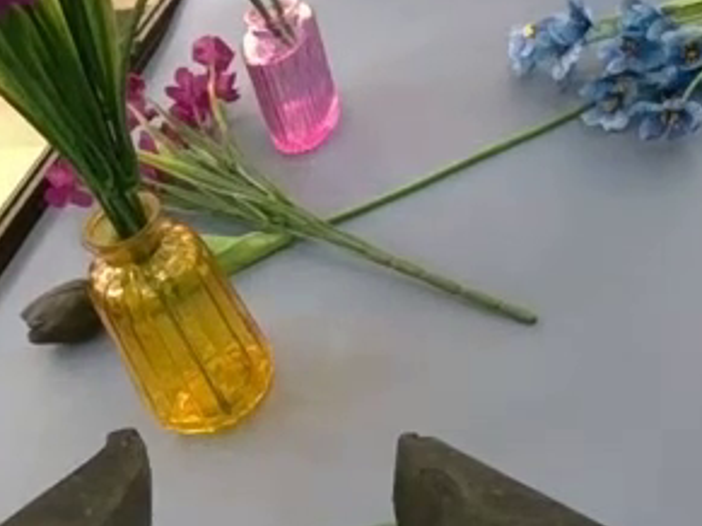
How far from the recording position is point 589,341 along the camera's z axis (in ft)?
1.146

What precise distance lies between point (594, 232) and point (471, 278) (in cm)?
5.9

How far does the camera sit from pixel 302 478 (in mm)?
330

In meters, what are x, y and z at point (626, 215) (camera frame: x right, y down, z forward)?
(0.125, -0.021, 0.397)

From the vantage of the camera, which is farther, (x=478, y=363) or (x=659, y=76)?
(x=659, y=76)

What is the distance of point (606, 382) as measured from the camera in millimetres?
333

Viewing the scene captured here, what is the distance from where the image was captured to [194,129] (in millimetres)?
509

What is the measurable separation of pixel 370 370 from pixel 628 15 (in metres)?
0.225

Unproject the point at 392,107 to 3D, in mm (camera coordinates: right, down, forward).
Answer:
(22, -96, 508)

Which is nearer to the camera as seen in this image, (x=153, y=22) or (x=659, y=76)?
(x=659, y=76)

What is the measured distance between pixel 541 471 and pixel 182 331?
153 millimetres

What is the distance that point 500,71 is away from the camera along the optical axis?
1.652 feet

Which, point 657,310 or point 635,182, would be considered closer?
point 657,310

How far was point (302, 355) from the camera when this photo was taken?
1.244ft

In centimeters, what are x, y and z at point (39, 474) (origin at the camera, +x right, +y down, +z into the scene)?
(-15.4, 10.4, 36.1)

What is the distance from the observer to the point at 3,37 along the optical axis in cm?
23.3

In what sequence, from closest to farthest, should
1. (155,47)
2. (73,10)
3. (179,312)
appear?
(73,10) < (179,312) < (155,47)

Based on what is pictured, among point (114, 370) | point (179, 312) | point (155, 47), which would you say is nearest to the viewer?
point (179, 312)

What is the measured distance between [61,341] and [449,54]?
1.001 ft

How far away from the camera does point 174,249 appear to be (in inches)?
12.43

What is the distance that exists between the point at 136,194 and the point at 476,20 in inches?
12.87

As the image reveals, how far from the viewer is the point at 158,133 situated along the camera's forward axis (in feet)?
1.623
